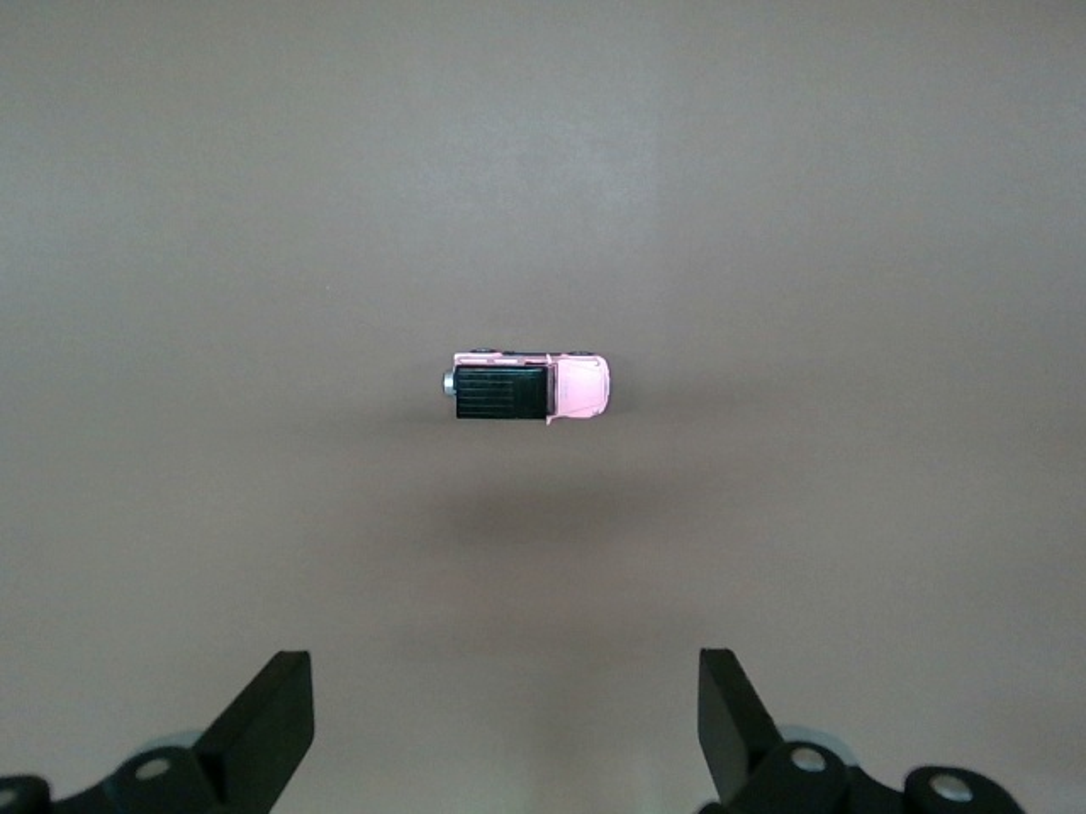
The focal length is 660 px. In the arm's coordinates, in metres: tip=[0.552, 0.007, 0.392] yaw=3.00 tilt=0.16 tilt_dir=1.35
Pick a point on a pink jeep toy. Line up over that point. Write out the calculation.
Pink jeep toy: at (492, 382)
Spot straight below the gripper: (540, 384)
Gap right in the image ≈ -0.036 m
Gap up in the image ≈ 0.003 m
Image right, in the arm's axes = (cos(yaw), sin(yaw)) = (cos(3.00), sin(3.00)) = (-0.990, 0.141)
Image up, in the arm's axes = (-sin(yaw), cos(yaw)) = (-0.141, -0.990)
Move = gap right × image right + gap up × image up = -0.036 × (-0.990, 0.141) + 0.003 × (-0.141, -0.990) = (0.035, -0.008) m
Goal = tip + move = (0.552, 0.007) + (0.035, -0.008) = (0.587, -0.001) m
Length of the move = √(0.035² + (-0.008)²) = 0.036 m
Lined up before the move (within 0.02 m)? 0.036 ≥ 0.02, so no
